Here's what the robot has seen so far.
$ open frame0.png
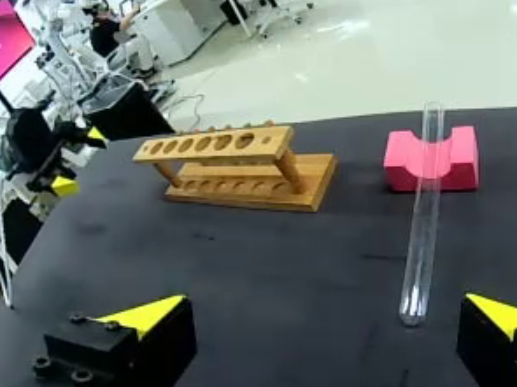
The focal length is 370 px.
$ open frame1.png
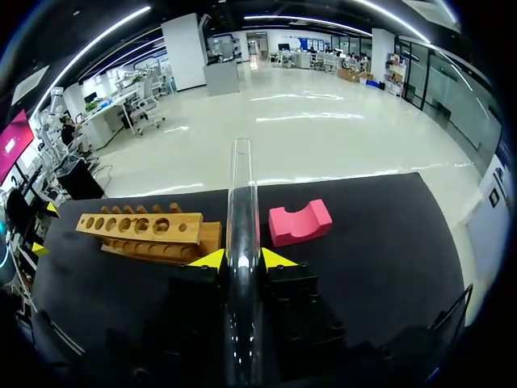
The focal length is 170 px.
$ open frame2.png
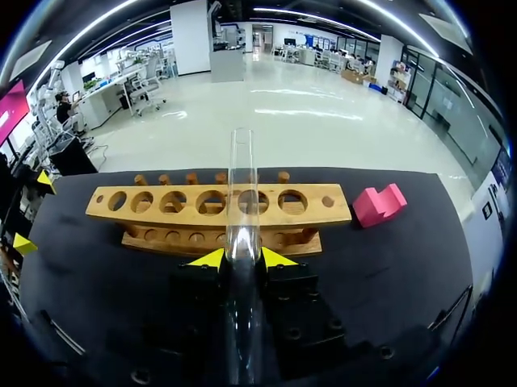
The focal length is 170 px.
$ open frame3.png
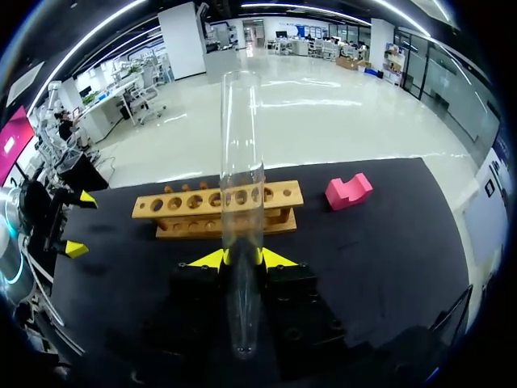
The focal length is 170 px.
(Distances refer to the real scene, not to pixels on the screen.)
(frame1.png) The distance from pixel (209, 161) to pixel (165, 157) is 618 millimetres.
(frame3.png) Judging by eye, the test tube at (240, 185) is 85 millimetres from the camera.
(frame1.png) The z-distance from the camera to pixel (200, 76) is 3855 millimetres.
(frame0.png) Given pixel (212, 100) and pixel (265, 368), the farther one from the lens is pixel (212, 100).
